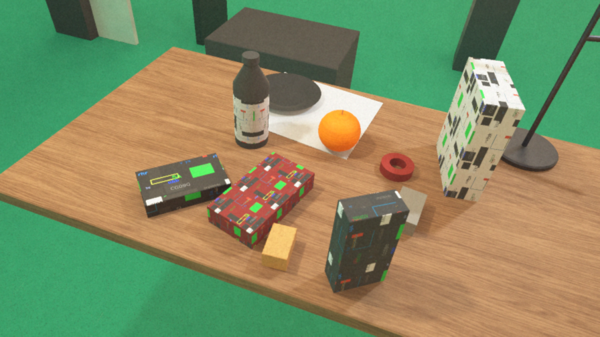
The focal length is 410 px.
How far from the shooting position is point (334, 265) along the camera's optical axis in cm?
56.7

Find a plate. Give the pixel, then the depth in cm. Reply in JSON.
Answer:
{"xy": [292, 91], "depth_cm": 97.2}

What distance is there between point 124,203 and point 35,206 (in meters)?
0.140

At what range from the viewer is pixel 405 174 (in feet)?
2.504

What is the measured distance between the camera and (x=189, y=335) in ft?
4.449

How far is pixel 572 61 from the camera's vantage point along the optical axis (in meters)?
0.729

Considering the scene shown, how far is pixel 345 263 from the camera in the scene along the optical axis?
1.791 feet

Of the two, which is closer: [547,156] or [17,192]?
[17,192]

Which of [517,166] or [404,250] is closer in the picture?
[404,250]

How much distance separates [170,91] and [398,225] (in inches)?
25.45

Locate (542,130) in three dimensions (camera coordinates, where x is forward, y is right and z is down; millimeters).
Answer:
(2383, 1397, -218)

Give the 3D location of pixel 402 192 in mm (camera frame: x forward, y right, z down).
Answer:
(712, 176, 42)

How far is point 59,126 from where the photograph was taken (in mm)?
2109

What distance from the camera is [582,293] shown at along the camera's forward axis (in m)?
0.621

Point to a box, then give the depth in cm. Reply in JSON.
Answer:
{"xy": [260, 199], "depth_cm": 66.4}

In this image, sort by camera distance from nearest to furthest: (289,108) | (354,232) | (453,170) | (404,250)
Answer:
1. (354,232)
2. (404,250)
3. (453,170)
4. (289,108)

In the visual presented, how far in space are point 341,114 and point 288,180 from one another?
0.591 feet

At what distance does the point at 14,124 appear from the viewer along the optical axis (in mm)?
2096

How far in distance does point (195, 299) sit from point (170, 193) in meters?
0.900
